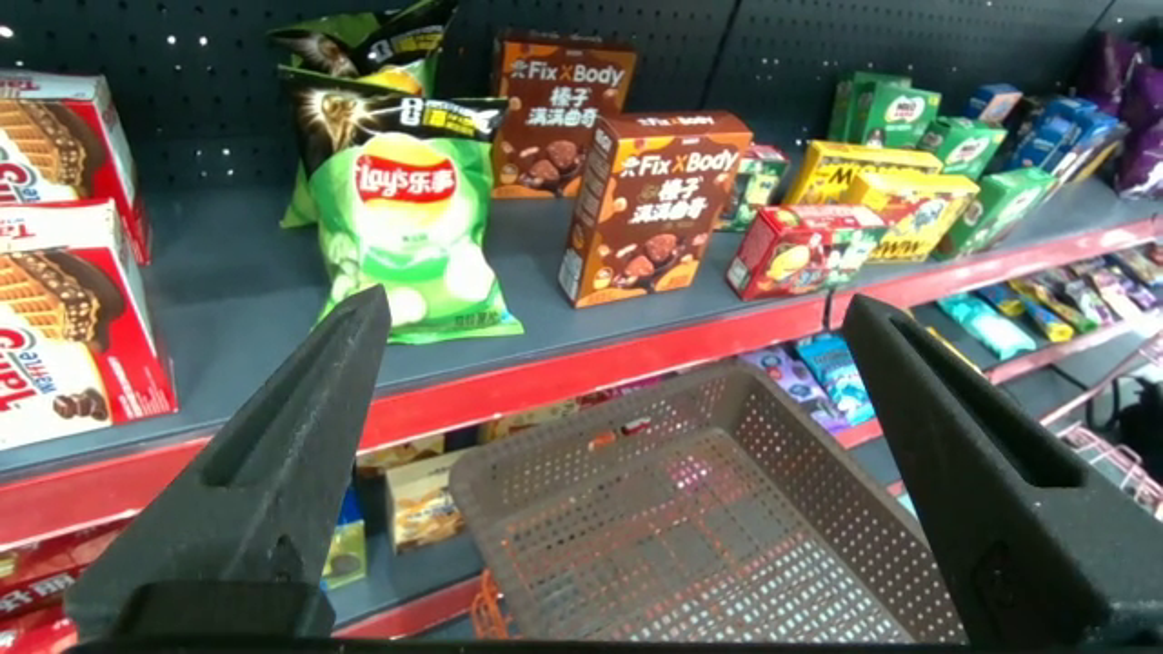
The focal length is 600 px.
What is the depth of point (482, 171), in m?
0.502
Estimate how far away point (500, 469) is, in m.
0.512
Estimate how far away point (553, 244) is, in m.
0.630
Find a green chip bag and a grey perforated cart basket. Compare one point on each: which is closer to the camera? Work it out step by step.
Green chip bag: at (397, 146), depth ≈ 46.1 cm
Grey perforated cart basket: at (680, 520), depth ≈ 59.3 cm
Depths: 46.1 < 59.3
Closer to the camera: green chip bag
